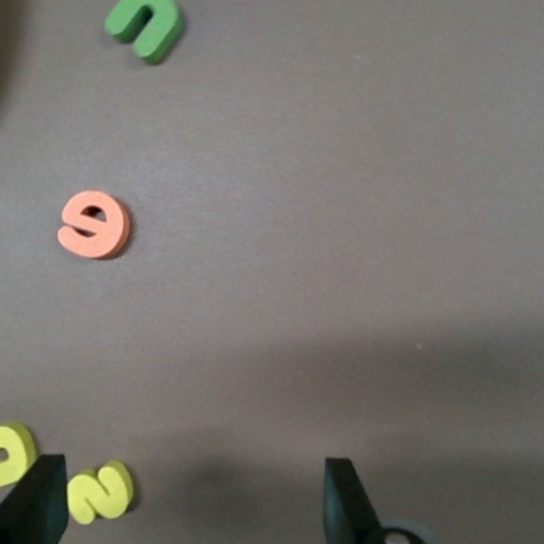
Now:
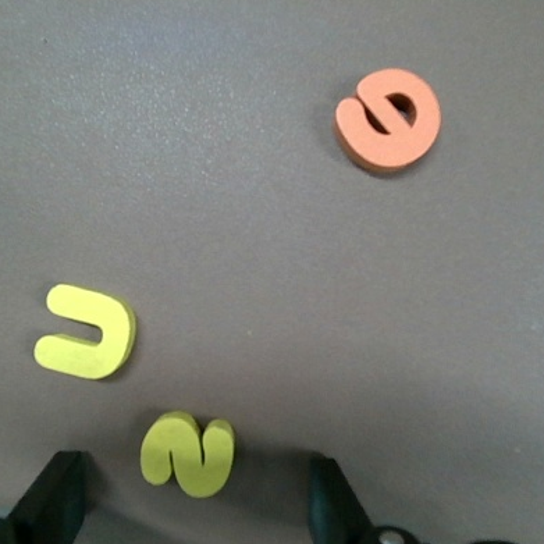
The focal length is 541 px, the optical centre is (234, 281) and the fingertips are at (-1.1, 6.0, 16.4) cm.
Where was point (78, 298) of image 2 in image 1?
out of view
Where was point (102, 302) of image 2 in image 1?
out of view
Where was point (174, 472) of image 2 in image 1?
[95, 509]
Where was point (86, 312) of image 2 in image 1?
out of view
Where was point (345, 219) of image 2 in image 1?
[120, 290]
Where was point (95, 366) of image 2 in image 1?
[13, 472]
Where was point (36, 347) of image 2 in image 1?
out of view
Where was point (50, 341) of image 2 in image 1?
out of view
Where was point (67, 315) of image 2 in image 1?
out of view
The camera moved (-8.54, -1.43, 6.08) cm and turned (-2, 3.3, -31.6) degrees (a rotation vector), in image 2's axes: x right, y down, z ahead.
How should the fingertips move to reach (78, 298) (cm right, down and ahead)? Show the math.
Match in image 1: out of view, so can't triangulate
Depth by eye ~ 14.5 cm
Right of the camera = (x - centre x) * depth / focal length = (78 - 234) * 14.5 / 541 = -4.2 cm
Down from the camera = (y - centre y) * depth / focal length = (298 - 281) * 14.5 / 541 = 0.5 cm
Offset = (right, down, depth) - fingertips = (-4.2, 0.5, 14.5) - (-1.1, 6.0, 16.4) = (-3.1, -5.5, -1.9) cm
Between the fingers? no
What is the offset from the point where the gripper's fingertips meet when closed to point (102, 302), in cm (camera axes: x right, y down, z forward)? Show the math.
Match in image 1: out of view, so can't triangulate
Depth by eye ~ 14.4 cm
Right of the camera = (x - centre x) * depth / focal length = (102 - 234) * 14.4 / 541 = -3.5 cm
Down from the camera = (y - centre y) * depth / focal length = (302 - 281) * 14.4 / 541 = 0.6 cm
Offset = (right, down, depth) - fingertips = (-3.5, 0.6, 14.4) - (-1.1, 6.0, 16.4) = (-2.4, -5.4, -2.0) cm
Between the fingers? no
